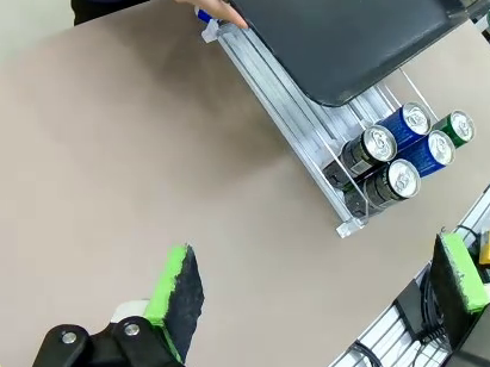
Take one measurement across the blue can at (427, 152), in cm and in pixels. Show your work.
Actual span ≈ 4.6 cm
Opposite edges: (419, 140), (438, 168)
Span in pixels = √((438 − 419)² + (168 − 140)²) = 34 px
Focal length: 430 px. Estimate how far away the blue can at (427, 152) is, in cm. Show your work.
Depth = focal length × actual span ÷ span in pixels = 430 × 4.6 ÷ 34 = 58.2 cm
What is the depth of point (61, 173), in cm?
48.7
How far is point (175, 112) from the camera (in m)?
0.587
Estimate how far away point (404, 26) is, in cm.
59.2
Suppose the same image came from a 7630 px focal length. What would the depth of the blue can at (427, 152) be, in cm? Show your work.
Depth = focal length × actual span ÷ span in pixels = 7630 × 4.6 ÷ 34 = 1032.3 cm
